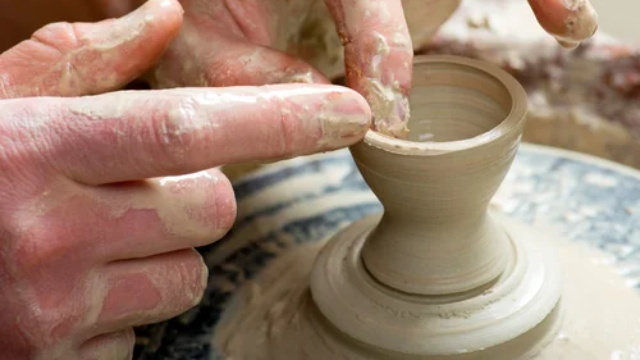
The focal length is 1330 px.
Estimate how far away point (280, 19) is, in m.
0.381
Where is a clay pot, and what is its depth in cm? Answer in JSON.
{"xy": [443, 178], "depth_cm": 31.7}
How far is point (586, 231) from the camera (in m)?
0.388
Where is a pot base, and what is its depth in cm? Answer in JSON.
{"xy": [437, 313], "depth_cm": 33.1}
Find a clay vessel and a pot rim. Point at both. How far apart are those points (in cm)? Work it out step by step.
Clay vessel: pixel (440, 227), depth ≈ 33.3 cm
Pot rim: pixel (470, 142), depth ≈ 31.3 cm
Gap in the image plane ≈ 2.3 cm
Depth gap = 33.3 - 31.3 = 2.0 cm
Straight-line distance = √(gap in the image plane² + depth gap²) = √(2.3² + 2.0²) = 3.0 cm
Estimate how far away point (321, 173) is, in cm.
42.4
